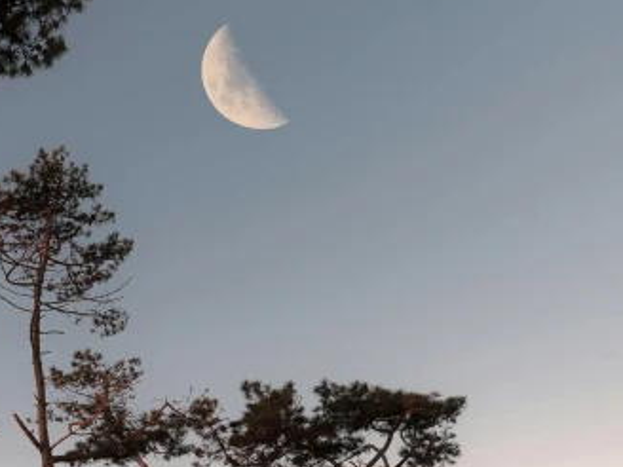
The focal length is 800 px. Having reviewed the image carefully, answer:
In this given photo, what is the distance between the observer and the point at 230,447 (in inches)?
921

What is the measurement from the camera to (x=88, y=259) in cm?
2095

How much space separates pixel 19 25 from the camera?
13.0 meters

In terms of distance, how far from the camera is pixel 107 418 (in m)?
20.7

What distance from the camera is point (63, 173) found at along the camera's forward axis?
2068 cm

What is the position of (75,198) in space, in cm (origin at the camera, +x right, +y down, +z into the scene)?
(-639, -96, 2095)

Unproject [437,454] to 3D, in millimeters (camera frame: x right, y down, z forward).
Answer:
(3255, 6006, 23417)

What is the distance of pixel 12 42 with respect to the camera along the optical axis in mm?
13078

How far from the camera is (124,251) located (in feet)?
69.7

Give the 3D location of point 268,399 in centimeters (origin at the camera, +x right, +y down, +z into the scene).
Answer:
(-130, 463, 2299)

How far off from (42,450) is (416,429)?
411 inches

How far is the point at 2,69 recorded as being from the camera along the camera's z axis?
518 inches

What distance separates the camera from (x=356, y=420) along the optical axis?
75.9ft

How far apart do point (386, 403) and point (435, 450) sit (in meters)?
1.97
